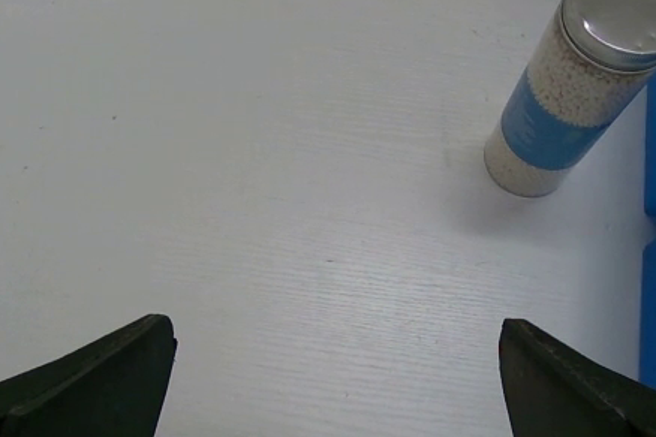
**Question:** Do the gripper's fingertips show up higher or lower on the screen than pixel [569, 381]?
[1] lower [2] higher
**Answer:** 2

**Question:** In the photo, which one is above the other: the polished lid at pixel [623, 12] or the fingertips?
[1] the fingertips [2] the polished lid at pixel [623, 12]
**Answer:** 2

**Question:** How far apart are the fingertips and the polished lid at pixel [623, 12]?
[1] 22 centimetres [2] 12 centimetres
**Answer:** 1

